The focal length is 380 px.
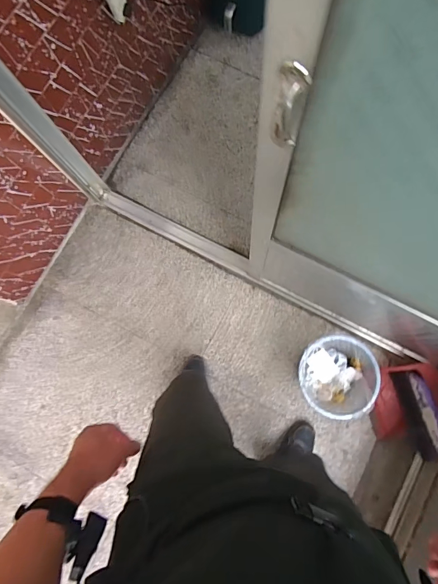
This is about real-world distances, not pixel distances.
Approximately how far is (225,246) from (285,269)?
25.5 centimetres

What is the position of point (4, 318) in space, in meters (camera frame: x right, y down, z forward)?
(-0.804, 0.095, 1.467)

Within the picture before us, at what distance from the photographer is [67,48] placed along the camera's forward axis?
1.08 meters

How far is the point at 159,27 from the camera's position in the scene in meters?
1.40

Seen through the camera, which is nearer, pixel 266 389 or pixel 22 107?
pixel 22 107

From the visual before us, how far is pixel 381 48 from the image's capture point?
12.15 inches

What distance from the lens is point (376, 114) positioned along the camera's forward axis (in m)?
0.39

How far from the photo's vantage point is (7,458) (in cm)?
141.1

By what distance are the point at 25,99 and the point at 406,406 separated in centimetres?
151.5

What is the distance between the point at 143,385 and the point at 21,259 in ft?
2.05

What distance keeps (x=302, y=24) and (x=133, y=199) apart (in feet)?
4.40

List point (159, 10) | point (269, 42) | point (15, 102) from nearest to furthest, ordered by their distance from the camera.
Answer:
point (269, 42) → point (15, 102) → point (159, 10)

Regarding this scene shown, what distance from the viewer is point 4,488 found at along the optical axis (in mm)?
1394

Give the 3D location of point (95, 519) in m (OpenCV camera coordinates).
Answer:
(-0.163, 0.300, 0.526)

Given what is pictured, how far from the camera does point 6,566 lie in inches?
16.33

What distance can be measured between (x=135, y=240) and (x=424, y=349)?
115.5cm

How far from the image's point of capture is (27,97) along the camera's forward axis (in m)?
0.97

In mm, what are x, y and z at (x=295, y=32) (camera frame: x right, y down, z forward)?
(66, -223, 317)

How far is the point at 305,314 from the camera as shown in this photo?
145.7cm

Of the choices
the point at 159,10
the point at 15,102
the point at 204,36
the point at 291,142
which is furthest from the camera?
the point at 204,36

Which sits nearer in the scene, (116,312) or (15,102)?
(15,102)

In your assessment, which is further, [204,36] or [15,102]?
[204,36]

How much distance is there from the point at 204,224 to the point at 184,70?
29.04 inches
